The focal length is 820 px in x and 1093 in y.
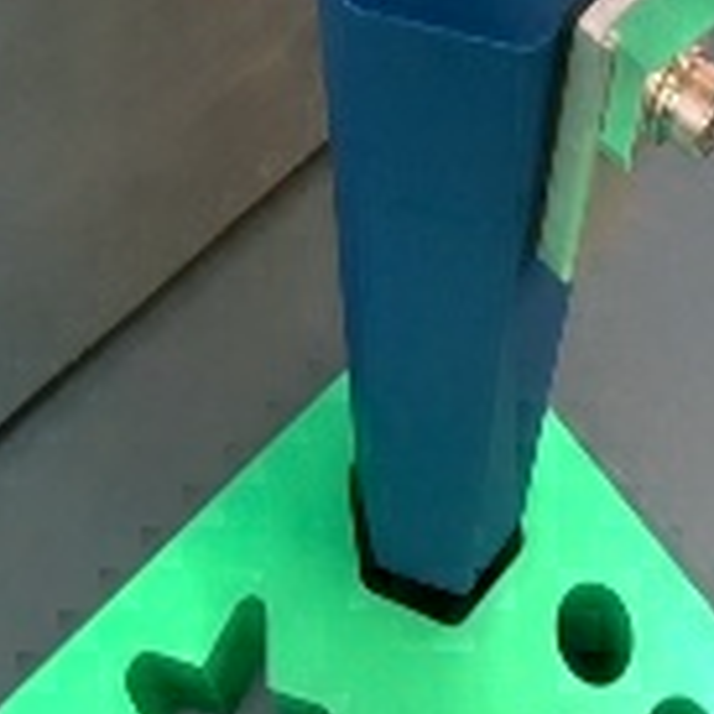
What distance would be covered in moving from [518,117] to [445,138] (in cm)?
1.1

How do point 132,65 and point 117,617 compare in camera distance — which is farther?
point 132,65

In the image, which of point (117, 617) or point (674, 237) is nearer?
point (117, 617)

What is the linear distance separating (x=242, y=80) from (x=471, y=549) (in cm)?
19.9

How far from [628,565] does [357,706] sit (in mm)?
84

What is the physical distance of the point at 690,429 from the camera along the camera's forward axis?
1.011 ft

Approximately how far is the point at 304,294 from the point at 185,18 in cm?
9.5

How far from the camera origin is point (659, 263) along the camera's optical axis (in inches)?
13.30

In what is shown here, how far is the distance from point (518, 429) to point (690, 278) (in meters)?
0.195

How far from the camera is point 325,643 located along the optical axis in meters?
0.233

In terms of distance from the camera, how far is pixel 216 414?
316 millimetres

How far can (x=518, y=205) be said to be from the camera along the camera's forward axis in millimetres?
122

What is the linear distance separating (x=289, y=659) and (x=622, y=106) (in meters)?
0.163

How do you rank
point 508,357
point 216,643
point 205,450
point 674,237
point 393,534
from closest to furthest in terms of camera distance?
point 508,357, point 393,534, point 216,643, point 205,450, point 674,237

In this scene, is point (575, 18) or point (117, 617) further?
point (117, 617)

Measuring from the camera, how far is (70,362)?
31.6 centimetres

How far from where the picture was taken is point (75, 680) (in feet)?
0.758

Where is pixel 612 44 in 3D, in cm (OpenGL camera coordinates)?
(3.3, 3.1, -10.3)

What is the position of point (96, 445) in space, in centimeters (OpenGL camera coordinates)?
(-9.6, -2.4, -31.2)

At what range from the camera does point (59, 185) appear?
306 mm

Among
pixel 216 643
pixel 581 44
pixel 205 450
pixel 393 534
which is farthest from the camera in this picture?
pixel 205 450

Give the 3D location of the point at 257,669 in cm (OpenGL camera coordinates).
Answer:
(-3.1, -7.5, -27.0)

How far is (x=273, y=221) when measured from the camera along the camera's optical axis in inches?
13.75
